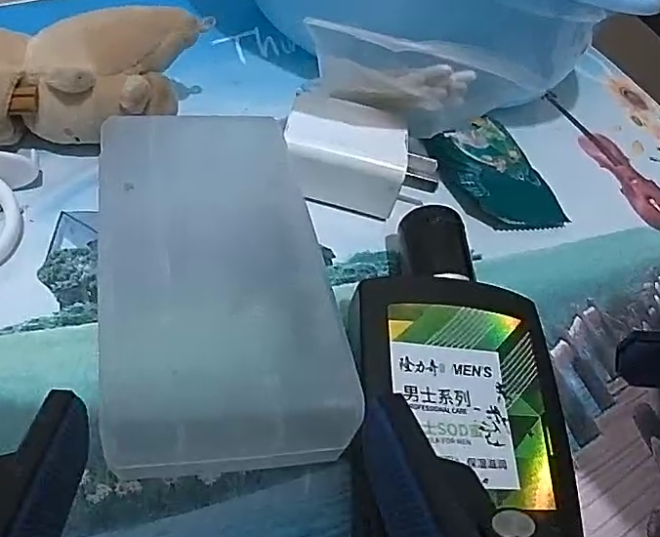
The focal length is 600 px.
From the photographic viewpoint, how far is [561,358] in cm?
20.0

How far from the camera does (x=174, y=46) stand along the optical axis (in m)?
0.201

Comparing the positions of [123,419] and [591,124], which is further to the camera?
[591,124]

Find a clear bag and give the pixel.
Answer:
(390,68)

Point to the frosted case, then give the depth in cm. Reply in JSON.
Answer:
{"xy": [209, 278], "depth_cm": 14.7}

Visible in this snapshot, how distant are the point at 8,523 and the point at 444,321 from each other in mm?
124

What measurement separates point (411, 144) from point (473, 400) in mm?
136

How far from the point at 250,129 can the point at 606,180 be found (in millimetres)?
199

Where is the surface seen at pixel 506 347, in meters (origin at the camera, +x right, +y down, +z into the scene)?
(0.051, 0.022, 0.166)

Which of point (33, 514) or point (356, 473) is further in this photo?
point (356, 473)

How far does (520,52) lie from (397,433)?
0.653 ft

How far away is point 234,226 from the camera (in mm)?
160

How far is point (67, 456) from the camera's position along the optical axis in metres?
0.097

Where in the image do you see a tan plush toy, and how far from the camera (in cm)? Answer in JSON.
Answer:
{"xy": [33, 73], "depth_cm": 17.6}

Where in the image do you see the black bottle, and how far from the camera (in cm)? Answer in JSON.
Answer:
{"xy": [473, 376], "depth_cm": 15.7}

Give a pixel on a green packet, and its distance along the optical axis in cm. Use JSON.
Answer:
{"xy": [497, 171], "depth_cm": 25.0}

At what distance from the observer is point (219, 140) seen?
0.593 ft

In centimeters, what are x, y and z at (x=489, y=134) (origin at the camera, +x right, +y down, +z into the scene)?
(7.5, -6.1, 26.6)

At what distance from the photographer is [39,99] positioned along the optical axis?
0.588ft

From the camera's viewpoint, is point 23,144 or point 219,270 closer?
point 219,270

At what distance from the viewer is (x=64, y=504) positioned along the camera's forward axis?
0.308 ft

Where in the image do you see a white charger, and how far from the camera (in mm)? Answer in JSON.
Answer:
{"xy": [346, 171], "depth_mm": 205}

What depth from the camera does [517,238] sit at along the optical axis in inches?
9.30
